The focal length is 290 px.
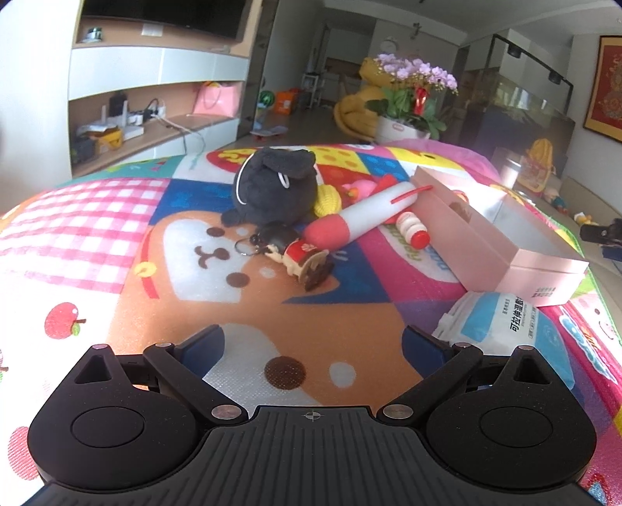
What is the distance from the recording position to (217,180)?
1.100 ft

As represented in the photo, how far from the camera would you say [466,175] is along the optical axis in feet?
1.97

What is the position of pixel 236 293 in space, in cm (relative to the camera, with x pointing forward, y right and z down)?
(19.7, -5.2, 2.6)

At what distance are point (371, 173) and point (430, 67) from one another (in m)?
0.98

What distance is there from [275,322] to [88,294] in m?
0.13

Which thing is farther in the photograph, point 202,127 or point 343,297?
point 202,127

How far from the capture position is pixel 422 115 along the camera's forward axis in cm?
116.7

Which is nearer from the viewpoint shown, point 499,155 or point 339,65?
point 499,155

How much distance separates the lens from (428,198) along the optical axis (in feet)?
1.05

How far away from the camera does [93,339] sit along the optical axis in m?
0.13

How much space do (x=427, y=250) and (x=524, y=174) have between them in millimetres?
2056

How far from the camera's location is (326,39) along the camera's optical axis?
15.343 ft

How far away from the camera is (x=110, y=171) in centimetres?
31.6

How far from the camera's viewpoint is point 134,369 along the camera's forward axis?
0.08 meters

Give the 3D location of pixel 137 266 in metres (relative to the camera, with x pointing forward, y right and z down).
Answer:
(0.191, -0.131, 0.007)

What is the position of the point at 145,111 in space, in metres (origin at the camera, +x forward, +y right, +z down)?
(1.442, -1.032, -0.907)

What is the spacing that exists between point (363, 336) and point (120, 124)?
171.8 centimetres

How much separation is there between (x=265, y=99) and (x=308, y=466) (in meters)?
3.11

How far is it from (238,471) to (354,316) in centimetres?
16.7

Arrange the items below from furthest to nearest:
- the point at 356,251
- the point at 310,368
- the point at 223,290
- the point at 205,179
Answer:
the point at 205,179 > the point at 356,251 > the point at 223,290 > the point at 310,368

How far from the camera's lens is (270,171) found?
0.719 ft

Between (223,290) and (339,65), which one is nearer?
(223,290)

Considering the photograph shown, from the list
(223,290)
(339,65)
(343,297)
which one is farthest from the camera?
(339,65)
